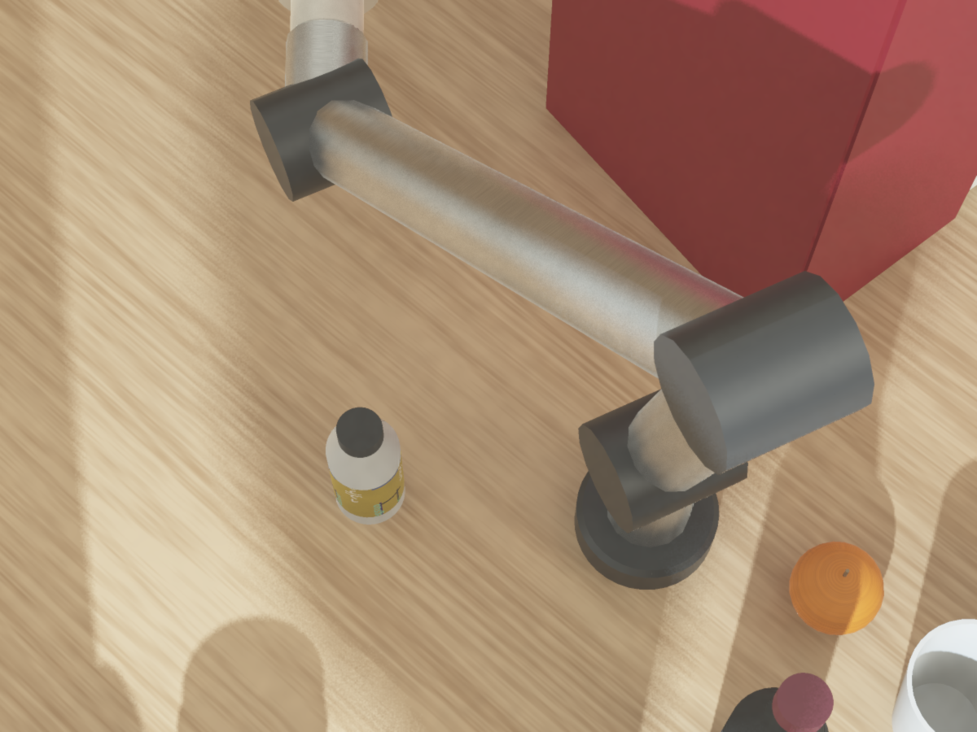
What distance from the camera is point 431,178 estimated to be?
1.036 meters

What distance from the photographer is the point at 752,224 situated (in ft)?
3.813

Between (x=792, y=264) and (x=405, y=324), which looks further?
(x=405, y=324)

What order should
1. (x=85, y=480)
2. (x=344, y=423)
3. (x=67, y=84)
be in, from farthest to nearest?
(x=67, y=84) > (x=85, y=480) > (x=344, y=423)

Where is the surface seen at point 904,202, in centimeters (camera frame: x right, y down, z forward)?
(28.1, -11.1, 117.3)

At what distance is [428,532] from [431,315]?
0.168 m

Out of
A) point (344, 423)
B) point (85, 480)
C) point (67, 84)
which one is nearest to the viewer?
point (344, 423)

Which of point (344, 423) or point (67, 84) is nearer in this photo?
point (344, 423)

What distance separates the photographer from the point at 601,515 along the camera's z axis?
116.9 centimetres

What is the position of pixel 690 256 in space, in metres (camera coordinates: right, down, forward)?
(0.149, -0.081, 1.280)

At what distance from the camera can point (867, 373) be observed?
0.820 metres

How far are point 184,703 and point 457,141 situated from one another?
1.545 ft

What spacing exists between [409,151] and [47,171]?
0.383 m

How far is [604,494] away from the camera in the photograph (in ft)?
3.582

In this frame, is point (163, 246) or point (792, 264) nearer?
point (792, 264)

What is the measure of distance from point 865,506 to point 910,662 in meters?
0.172

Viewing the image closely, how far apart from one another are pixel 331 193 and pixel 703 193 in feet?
0.952

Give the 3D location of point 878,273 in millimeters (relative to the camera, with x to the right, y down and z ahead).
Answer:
(289, -68, 1281)

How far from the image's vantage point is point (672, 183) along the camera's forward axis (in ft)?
4.035

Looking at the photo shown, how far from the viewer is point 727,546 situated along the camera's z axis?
1.197 meters

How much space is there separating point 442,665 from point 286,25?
0.533 m

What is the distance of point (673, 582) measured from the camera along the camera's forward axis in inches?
46.31

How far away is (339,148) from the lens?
1.115 metres
